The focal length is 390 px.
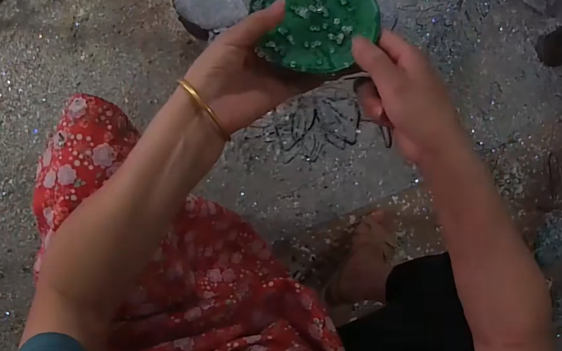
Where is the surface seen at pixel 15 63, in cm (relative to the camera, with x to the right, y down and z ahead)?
(-65.0, -23.9, 76.0)

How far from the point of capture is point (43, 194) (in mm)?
325

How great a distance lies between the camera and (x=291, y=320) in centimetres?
44.7

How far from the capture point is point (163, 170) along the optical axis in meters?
0.287

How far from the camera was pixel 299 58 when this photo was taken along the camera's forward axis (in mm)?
304

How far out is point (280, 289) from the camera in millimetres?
426

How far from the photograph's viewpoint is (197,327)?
39.4 centimetres

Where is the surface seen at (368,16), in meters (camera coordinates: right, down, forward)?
(0.076, -0.135, 0.309)

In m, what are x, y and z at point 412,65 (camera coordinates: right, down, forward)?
(0.101, -0.082, 0.278)

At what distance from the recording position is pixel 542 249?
79.1 cm

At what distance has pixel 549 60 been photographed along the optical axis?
0.845 meters

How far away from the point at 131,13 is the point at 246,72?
0.660 metres

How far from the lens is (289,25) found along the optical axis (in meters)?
0.311

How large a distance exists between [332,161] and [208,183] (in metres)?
0.260
